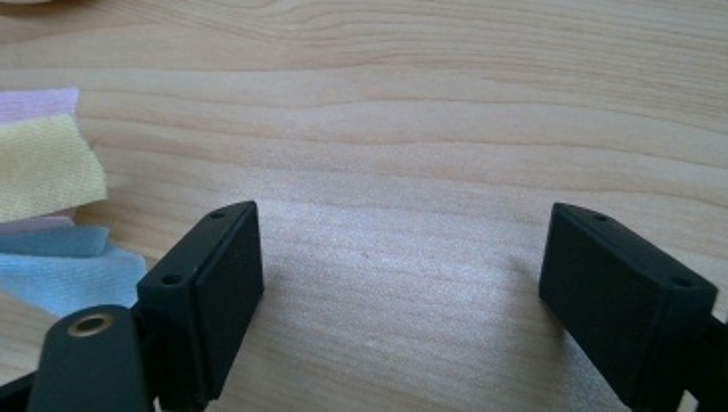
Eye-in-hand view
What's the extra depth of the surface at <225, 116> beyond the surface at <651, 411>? approx. 2.7 inches
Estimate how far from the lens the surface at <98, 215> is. approx. 4.5 inches
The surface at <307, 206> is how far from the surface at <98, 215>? approx. 2.2 inches
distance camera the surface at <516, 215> approx. 4.5 inches
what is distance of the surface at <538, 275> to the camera approx. 4.2 inches
